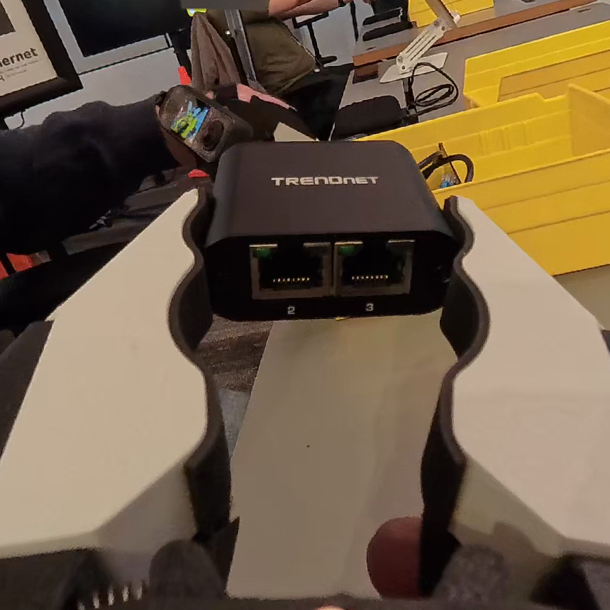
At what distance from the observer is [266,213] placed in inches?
4.66

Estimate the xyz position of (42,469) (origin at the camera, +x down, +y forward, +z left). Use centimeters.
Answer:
(1.9, 7.2, 3.1)

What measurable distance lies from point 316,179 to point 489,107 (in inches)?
20.32

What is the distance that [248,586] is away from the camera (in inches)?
12.31

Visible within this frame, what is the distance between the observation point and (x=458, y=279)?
103mm

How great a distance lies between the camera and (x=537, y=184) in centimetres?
40.9

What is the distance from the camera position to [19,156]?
481mm

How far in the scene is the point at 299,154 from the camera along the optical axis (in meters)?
0.14

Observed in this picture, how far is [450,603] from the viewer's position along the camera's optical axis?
5.5 centimetres

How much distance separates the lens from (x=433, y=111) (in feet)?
3.49

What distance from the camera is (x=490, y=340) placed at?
8.9cm

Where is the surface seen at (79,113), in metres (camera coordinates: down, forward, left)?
(-0.172, 0.496, 0.197)

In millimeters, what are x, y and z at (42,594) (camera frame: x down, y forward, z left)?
(28, 61, 26)
